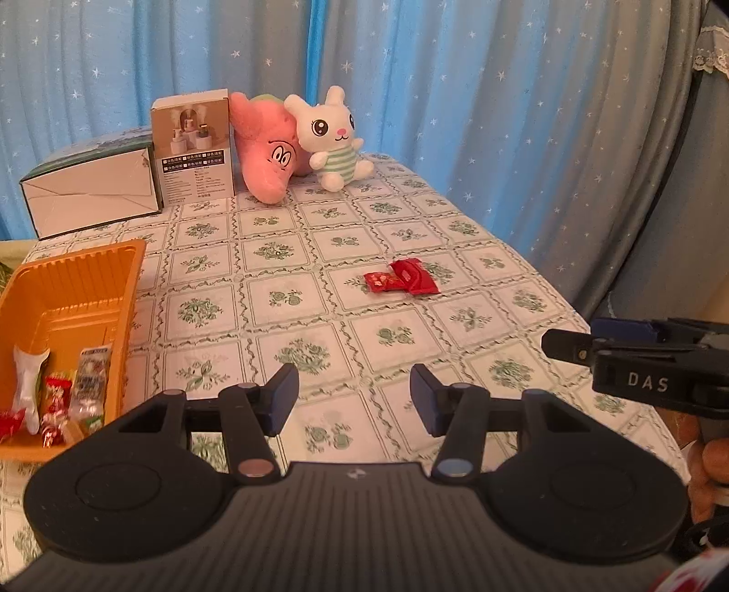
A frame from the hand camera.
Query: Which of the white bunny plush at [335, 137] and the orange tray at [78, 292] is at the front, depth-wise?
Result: orange tray
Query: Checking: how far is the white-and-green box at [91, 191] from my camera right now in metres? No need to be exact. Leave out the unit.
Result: 0.43
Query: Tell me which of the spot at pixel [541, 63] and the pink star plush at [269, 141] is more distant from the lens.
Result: spot at pixel [541, 63]
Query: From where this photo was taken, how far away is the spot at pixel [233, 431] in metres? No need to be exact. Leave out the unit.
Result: 0.07
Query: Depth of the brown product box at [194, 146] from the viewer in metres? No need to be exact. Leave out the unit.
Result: 0.48
